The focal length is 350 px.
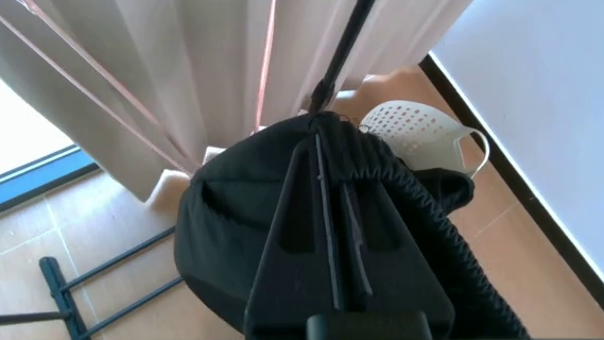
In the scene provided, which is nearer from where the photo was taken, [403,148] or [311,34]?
[311,34]

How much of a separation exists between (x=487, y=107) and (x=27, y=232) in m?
1.825

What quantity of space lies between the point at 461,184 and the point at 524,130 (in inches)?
20.35

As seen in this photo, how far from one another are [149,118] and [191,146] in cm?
26.0

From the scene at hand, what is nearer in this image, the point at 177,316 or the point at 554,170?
the point at 177,316

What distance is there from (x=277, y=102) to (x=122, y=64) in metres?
0.635

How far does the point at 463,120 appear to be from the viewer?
1.658 meters

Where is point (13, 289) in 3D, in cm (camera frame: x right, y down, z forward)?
(-90.5, 37.5, 109.8)

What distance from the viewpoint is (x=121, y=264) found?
1.186 metres

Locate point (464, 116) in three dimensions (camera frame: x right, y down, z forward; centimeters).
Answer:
(76.8, -25.4, 164.1)

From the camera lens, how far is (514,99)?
1387 millimetres

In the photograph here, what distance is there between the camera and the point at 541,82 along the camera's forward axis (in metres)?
1.265

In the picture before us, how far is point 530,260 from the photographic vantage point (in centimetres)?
148.1

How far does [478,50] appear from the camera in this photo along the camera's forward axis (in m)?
1.421

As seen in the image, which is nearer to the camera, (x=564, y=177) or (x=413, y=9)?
(x=413, y=9)

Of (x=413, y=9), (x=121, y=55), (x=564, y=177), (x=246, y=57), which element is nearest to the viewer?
(x=121, y=55)

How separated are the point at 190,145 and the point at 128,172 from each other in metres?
0.198

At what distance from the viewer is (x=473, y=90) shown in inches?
60.49

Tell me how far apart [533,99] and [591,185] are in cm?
37.9

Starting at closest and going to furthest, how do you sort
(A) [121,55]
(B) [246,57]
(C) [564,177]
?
(A) [121,55] → (B) [246,57] → (C) [564,177]

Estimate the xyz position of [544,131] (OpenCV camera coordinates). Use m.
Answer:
(0.940, -0.151, 1.344)

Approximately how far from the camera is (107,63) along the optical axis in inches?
24.84

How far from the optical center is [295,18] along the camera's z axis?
84.3cm
